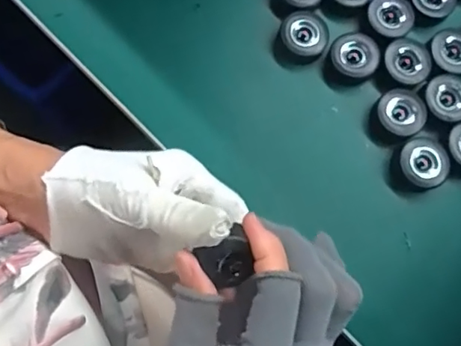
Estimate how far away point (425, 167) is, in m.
0.383
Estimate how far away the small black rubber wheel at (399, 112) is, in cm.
40.0
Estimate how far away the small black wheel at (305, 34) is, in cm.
41.3
